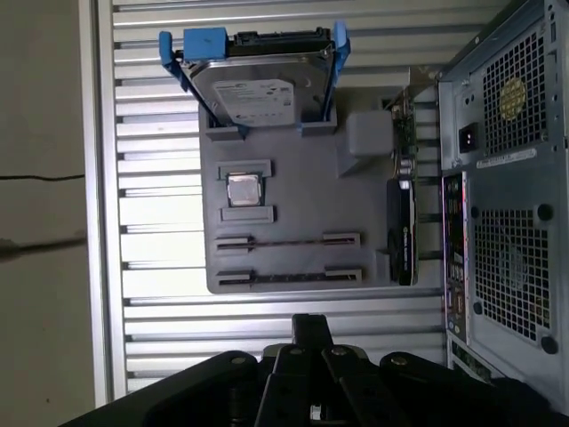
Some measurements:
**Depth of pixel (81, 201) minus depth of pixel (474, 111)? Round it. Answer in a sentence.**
From the viewpoint, pixel (81, 201) is farther than pixel (474, 111) by approximately 83 cm.

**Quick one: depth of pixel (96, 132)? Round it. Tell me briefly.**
The camera's distance to pixel (96, 132) comes out to 37 cm.

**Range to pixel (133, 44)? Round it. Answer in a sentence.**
From where the picture was taken, pixel (133, 44) is about 38 cm away.

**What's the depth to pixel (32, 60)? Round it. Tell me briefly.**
Pixel (32, 60) sits 118 cm from the camera.

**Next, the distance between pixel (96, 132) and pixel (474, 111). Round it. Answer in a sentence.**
The direct distance between pixel (96, 132) and pixel (474, 111) works out to 38 cm.

